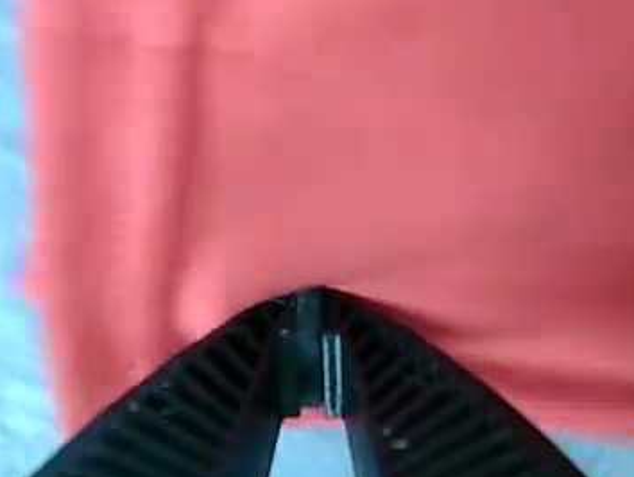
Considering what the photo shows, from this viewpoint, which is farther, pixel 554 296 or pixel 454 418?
pixel 554 296

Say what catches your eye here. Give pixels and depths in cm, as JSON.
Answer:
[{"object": "red shirt", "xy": [513, 24], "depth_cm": 10.2}]

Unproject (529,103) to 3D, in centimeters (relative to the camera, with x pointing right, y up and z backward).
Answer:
(2.8, 1.8, -10.7)

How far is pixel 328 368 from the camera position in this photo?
119mm

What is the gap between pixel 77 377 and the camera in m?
0.130

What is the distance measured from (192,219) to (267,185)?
1.2 centimetres

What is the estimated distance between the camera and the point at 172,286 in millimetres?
120

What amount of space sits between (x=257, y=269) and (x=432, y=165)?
0.099ft

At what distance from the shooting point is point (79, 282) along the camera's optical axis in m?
0.122

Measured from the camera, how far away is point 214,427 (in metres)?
0.099

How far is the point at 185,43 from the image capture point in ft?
0.341

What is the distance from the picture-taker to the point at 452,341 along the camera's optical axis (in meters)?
0.126

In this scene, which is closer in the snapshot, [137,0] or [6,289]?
[137,0]

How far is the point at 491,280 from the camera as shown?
4.75 inches

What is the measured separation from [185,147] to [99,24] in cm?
2.0

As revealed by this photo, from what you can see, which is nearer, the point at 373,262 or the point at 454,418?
the point at 454,418

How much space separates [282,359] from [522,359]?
38mm

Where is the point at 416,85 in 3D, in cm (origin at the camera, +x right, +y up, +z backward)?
(1.3, 2.0, -10.6)
